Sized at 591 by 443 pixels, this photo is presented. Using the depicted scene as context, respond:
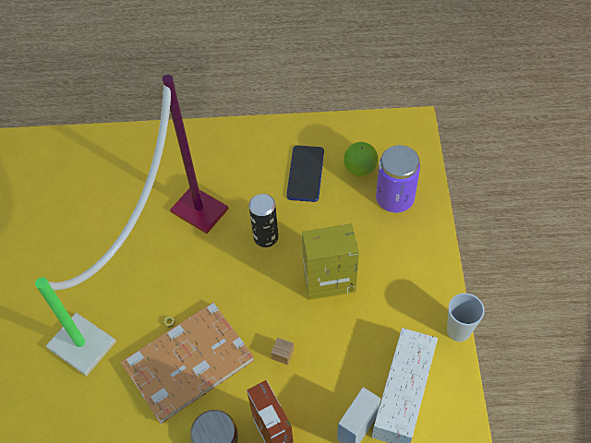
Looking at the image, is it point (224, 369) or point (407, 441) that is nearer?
point (407, 441)

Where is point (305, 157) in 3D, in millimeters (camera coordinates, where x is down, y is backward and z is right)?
(-145, -1793, 22)

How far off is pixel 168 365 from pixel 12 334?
33.3cm

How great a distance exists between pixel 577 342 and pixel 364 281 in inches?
41.06

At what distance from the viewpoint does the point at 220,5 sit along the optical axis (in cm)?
316.6

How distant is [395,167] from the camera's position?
160.9cm

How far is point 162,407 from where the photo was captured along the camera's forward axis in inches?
58.46

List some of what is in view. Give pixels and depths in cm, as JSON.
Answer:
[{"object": "box", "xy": [404, 388], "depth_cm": 143.8}]

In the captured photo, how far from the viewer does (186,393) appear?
1498 millimetres

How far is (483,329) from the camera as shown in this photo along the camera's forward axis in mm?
2401

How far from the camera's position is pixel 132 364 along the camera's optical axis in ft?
5.026

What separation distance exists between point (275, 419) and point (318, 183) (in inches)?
24.03

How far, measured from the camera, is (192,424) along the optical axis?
1.454 meters

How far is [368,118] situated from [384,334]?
545 millimetres

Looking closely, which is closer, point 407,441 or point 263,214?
point 407,441

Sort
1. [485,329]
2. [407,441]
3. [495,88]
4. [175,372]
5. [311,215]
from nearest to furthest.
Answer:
[407,441] → [175,372] → [311,215] → [485,329] → [495,88]

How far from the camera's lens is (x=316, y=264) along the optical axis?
1492 millimetres

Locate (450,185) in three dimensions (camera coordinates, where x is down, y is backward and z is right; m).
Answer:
(-0.123, -2.680, 0.521)
